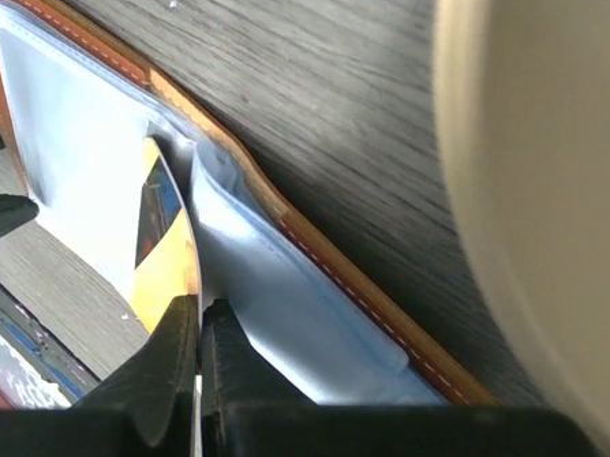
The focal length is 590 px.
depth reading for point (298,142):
11.1 centimetres
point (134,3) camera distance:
11.4 centimetres
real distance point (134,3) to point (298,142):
4.4 centimetres
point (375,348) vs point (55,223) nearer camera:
Point (375,348)
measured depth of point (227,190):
11.9 centimetres
